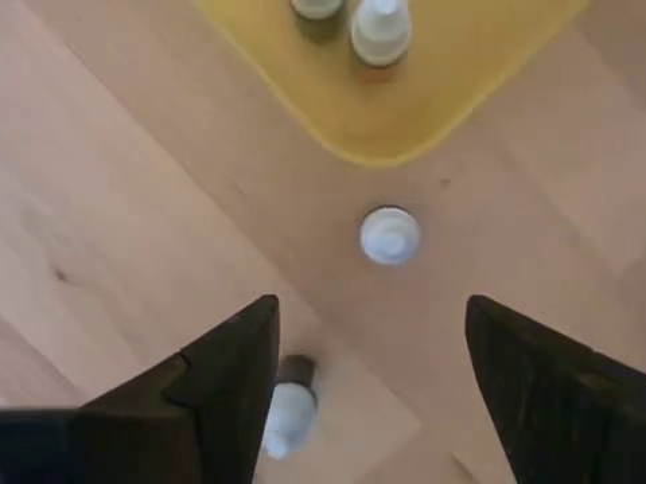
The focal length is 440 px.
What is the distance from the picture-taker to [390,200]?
0.163 meters

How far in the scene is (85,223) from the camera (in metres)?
0.171

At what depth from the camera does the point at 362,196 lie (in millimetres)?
163

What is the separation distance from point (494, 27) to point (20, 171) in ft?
0.607

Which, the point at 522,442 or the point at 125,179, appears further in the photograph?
the point at 125,179

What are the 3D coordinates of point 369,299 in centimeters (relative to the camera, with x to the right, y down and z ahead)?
(1.8, 2.2, 16.7)

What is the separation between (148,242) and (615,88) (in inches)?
7.22

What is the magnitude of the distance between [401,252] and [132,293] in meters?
0.111

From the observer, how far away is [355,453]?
0.175 metres

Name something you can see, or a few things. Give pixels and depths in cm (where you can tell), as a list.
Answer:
- yellow tray (452, 81): 15.6 cm
- wooden table (73, 202): 17.0 cm
- toppled food coloring bottle (279, 412)
- white-capped bottle (386, 235): 12.0 cm

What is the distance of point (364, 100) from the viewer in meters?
0.159

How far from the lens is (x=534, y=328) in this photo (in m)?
0.080

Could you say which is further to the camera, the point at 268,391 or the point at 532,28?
the point at 532,28

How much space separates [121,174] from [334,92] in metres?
0.086

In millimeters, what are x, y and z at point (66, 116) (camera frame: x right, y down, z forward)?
(-96, -47, 167)

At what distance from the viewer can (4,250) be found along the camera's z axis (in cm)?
17.4

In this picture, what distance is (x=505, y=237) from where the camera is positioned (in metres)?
0.162

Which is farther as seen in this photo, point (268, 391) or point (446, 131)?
point (446, 131)
